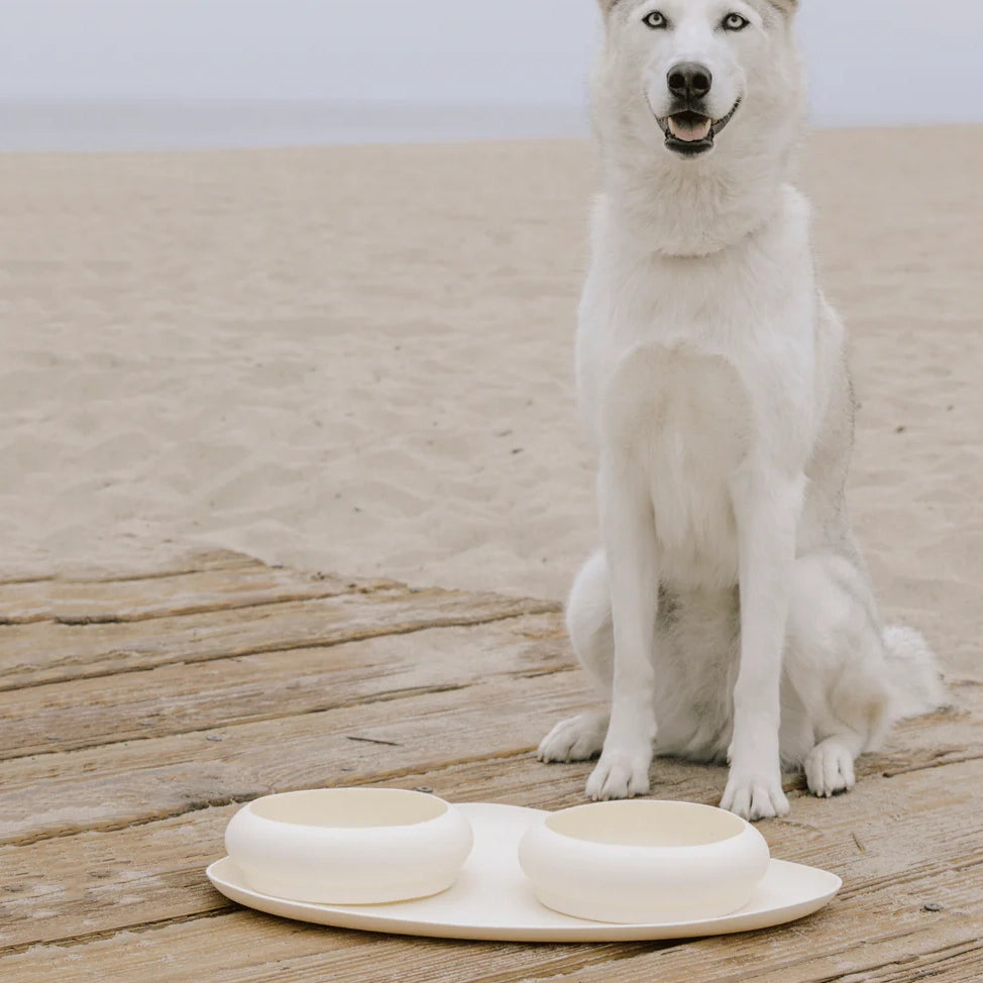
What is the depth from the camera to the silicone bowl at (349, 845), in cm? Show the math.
Edges: (224, 845), (472, 845)
Real size parallel to the image plane ≈ 35.4 cm
Size in the image = 472 - 224 = 248 px
Focal length ≈ 1530 px
Distance = focal length × real size / size in the image = 1530 × 35.4 / 248 = 218.4 cm
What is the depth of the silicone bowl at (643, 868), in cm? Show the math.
Edges: (518, 860), (769, 860)
Real size parallel to the image plane ≈ 35.4 cm
Size in the image = 769 - 518 = 251 px
Distance = focal length × real size / size in the image = 1530 × 35.4 / 251 = 215.8 cm
